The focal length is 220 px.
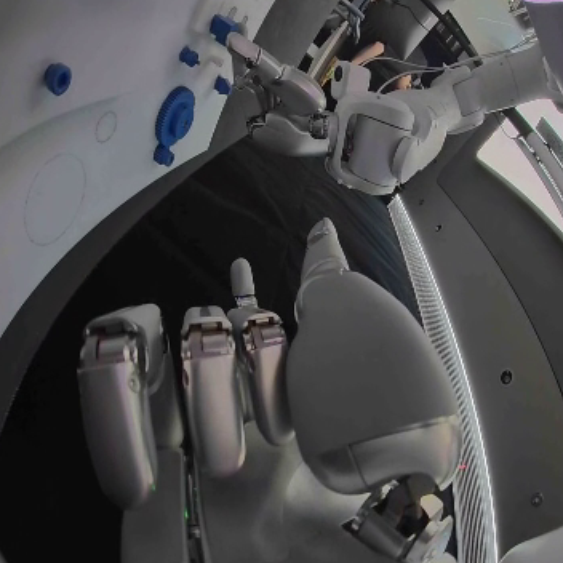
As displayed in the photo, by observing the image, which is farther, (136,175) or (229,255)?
(229,255)

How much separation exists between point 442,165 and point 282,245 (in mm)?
2720

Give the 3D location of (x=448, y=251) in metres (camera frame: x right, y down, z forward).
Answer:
(1.647, -0.246, 1.711)

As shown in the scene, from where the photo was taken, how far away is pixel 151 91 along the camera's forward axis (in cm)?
15.6

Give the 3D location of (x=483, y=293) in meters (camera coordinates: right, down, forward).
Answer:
(1.595, 0.070, 1.222)

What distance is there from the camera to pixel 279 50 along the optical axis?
386 mm

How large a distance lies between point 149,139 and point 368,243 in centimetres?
179.2

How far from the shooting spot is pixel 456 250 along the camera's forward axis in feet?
5.335

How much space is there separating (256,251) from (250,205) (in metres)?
0.234

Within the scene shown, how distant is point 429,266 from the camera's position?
183.2 centimetres

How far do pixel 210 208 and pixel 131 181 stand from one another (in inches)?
26.12

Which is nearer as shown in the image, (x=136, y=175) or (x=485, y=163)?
(x=136, y=175)

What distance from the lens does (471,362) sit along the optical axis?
112.4 centimetres

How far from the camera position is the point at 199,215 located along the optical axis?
0.789 metres

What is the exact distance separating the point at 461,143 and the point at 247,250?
3.107 meters

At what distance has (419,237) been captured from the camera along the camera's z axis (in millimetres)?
2173

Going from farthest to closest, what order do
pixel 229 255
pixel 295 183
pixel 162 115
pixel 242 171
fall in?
pixel 295 183, pixel 242 171, pixel 229 255, pixel 162 115

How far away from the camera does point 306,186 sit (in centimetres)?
151.4

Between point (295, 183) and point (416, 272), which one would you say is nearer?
point (295, 183)

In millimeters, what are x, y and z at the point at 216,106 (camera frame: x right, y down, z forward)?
(-111, -229, 303)

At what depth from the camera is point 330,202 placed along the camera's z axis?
1.642 m

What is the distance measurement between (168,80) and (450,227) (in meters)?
2.506

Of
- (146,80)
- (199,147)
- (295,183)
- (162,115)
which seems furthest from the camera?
(295,183)
